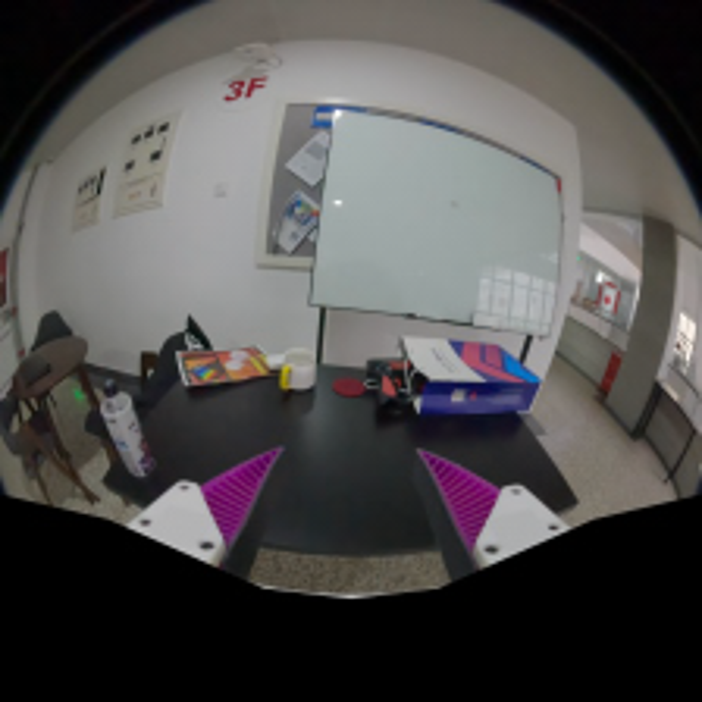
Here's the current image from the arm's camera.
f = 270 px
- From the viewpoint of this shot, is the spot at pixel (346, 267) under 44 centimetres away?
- No
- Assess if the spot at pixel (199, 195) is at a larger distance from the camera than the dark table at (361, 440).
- Yes
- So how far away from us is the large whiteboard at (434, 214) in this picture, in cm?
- About 98.3 centimetres
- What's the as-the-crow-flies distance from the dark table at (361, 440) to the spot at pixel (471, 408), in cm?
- About 33.9 centimetres
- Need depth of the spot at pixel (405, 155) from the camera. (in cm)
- About 90.5 centimetres
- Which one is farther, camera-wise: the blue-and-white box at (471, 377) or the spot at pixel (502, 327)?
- The spot at pixel (502, 327)
